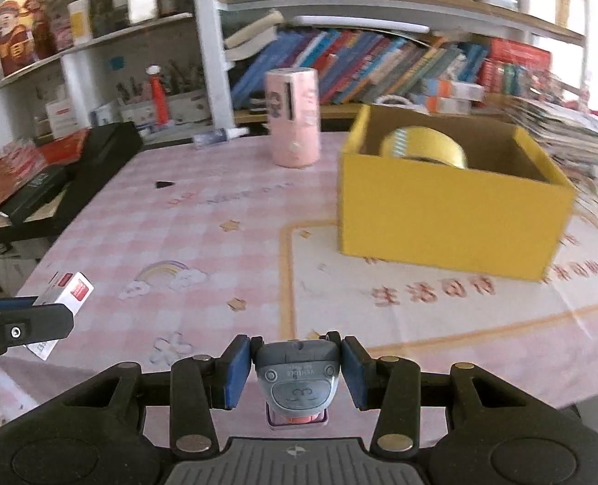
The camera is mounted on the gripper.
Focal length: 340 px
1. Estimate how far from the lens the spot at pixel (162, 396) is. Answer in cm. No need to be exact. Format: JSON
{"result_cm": 8}
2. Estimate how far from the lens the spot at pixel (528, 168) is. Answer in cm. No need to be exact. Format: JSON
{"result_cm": 37}
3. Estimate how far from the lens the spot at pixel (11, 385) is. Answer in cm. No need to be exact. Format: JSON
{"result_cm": 28}
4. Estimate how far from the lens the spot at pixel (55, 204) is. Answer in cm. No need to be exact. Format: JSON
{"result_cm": 53}
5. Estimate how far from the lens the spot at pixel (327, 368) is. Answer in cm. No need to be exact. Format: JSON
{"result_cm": 12}
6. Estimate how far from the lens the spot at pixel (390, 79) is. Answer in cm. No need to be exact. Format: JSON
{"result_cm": 74}
